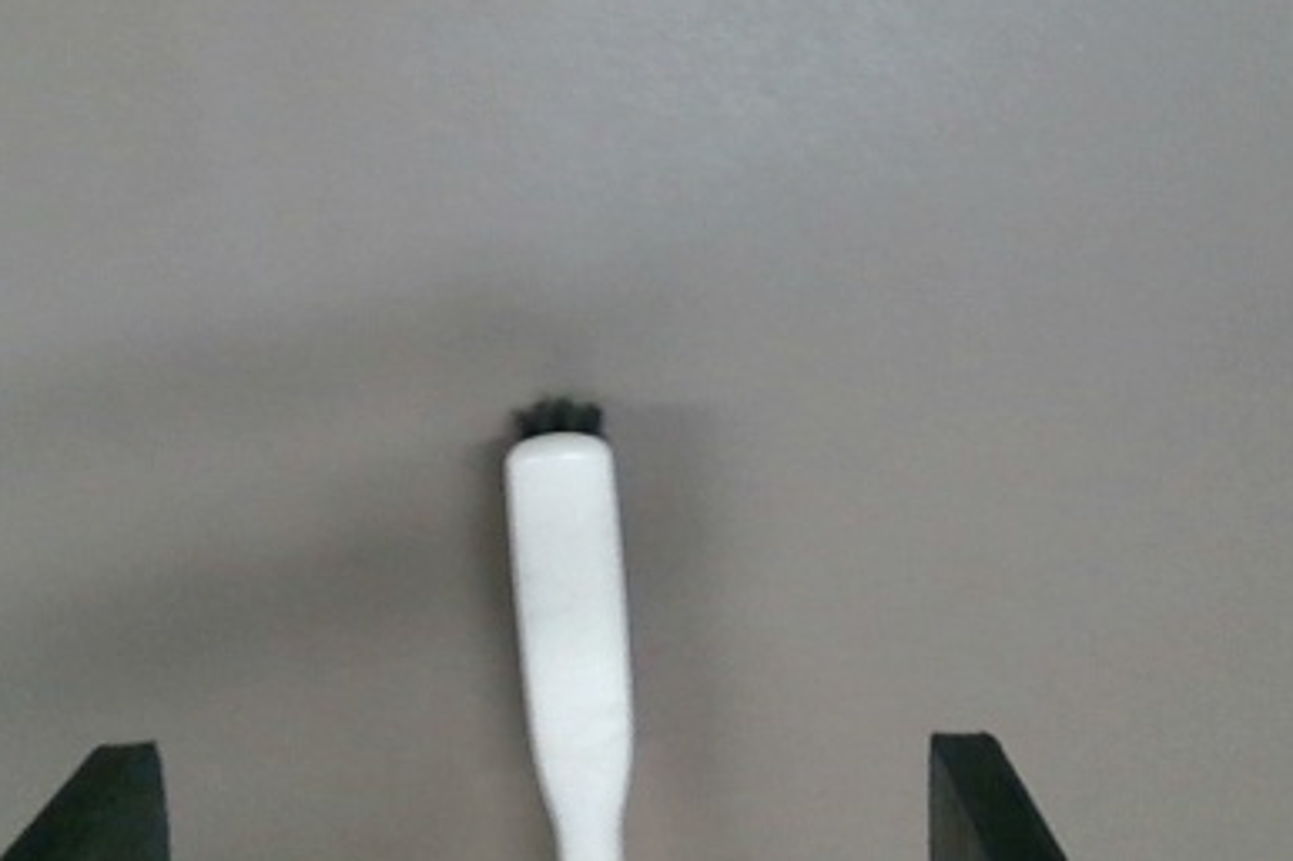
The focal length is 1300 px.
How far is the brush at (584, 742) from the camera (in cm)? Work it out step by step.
Actual size ~ 3.6 cm
Opposite edges: (533, 746), (629, 739)
Apparent size = sqrt((629 - 533)**2 + (746 - 739)**2) = 96 px
Distance = focal length * actual size / apparent size = 1300 * 3.6 / 96 = 48.8 cm
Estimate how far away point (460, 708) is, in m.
0.535
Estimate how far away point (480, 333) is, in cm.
51.6
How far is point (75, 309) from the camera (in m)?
0.508
